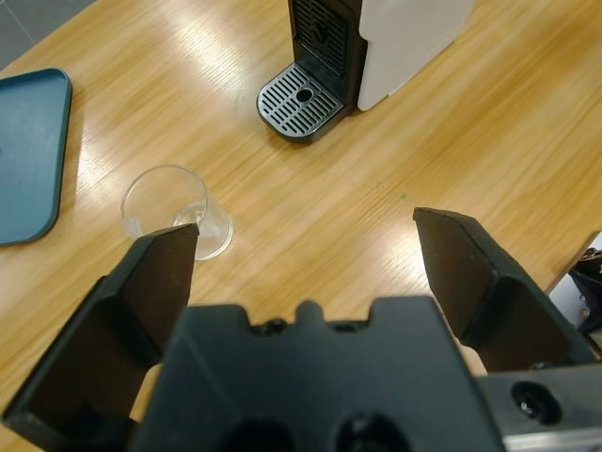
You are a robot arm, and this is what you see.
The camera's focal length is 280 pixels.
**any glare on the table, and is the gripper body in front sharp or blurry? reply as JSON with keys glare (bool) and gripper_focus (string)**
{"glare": true, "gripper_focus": "blurry"}

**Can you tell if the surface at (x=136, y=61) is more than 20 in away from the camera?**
Nope.

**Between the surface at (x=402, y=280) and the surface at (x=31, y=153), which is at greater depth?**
The surface at (x=31, y=153), by depth.

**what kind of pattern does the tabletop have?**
It has a light brown wood grain with streaks running diagonally.

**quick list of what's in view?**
A clear glass, a blue tray, a black and white machine with a drip grate, a wooden table, the open gripper, and some partly visible dark and white stuff at the right edge.

